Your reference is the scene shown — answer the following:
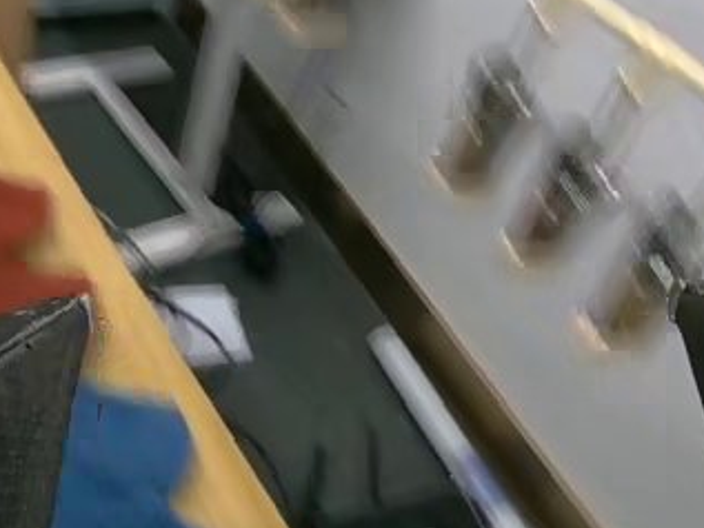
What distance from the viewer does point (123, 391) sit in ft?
1.41

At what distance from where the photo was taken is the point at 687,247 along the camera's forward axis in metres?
0.29

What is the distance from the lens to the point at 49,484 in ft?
0.31

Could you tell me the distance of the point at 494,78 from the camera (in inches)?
12.46

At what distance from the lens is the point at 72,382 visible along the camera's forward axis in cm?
10.1

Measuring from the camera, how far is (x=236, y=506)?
0.41 metres

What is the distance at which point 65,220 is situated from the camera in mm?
504

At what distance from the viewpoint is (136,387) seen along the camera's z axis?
0.43 metres
